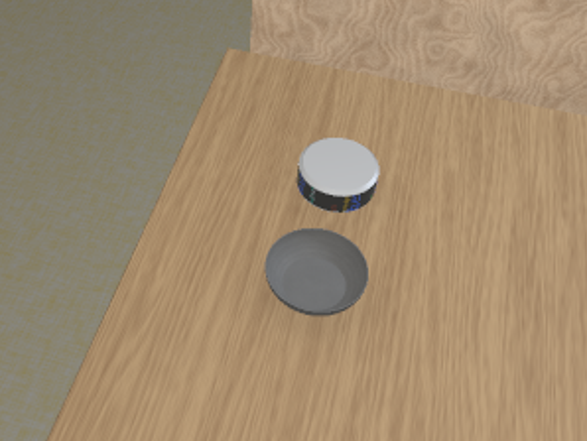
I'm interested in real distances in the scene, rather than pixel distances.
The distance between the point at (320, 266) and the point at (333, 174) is 4 inches.
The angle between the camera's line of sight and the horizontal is 50°.
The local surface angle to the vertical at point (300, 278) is 90°.
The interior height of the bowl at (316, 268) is 1 inch.
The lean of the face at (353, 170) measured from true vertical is 90°.
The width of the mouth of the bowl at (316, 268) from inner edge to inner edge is 4 inches.
